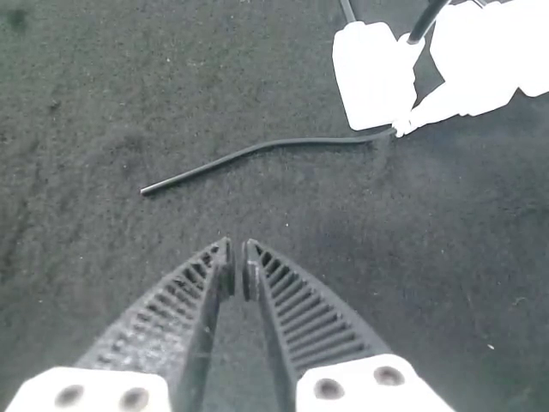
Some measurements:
Question: What's the distance to the surface at (139, 118) from the camera position? Roughly is fine. Use a full sentence.
Answer: The distance between the lens and the surface at (139, 118) is 21 cm.

Question: Determine the distance from the surface at (65, 363) to the plugs seen at (373, 72). Roughly is fine. Use a full sentence.
Answer: The distance separating the surface at (65, 363) and the plugs seen at (373, 72) is roughly 19 cm.

Question: Check whether the distance from the camera to the surface at (319, 320) is below 21 cm. Yes or no?
Answer: Yes.

Question: What's the spatial distance between the surface at (371, 215) and the surface at (139, 118)? Roughly is fine. Use a full sentence.
Answer: As the crow flies, the surface at (371, 215) to the surface at (139, 118) is 13 cm.

Question: How far off is the plugs seen at (373, 72) from whoever took this picture? Roughly is fine. Use a full sentence.
Answer: From where the picture was taken, the plugs seen at (373, 72) is about 18 cm away.

Question: Okay, the surface at (300, 30) versus the surface at (518, 40): which one's closer to the camera? Use a full sentence.
Answer: Of the surface at (300, 30) and the surface at (518, 40), the one in front from the camera's view is the surface at (518, 40).

Question: How far from the camera would you say the surface at (371, 215) is? Roughly is fine. Use a full sentence.
Answer: The depth of the surface at (371, 215) is 18 cm.

